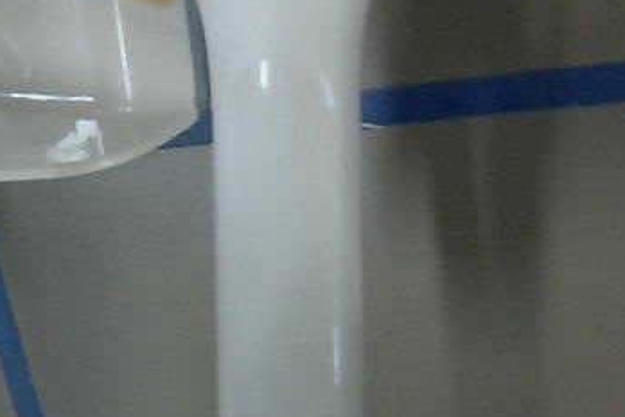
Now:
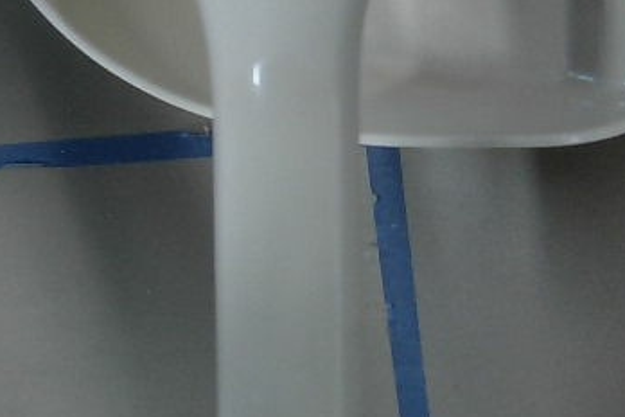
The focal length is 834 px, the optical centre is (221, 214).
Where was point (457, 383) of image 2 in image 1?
[66, 394]
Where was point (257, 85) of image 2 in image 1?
moved
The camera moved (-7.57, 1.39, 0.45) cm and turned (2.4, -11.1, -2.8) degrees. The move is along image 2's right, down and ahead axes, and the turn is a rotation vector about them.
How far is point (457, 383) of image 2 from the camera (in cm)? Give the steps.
In image 1: (66, 394)
Lens distortion: small
With the camera's turn undone = (66, 394) rotated by (-2.4, 11.1, 2.8) degrees = (219, 424)
Disparity in x = 219 - 457 = -238 px
Pixels from centre = 219 - 221 = -2 px
Depth = (focal length * move right - pixels from centre * move ahead) / disparity = (834 * (-7.57) - (-2) * 0.45) / (-238) = (-6313.38 - (-0.9)) / (-238) = -6312.48 / (-238) = 26.5 cm
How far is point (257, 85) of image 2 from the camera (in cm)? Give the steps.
In image 1: it moved, so can't triangulate
Depth: about 12.9 cm
